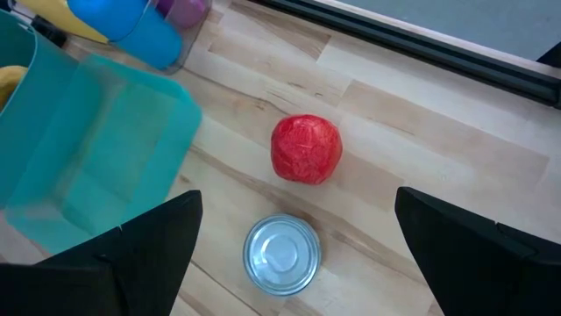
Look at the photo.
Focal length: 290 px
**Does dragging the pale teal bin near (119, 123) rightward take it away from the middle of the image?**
No

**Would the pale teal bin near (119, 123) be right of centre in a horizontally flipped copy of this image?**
Yes

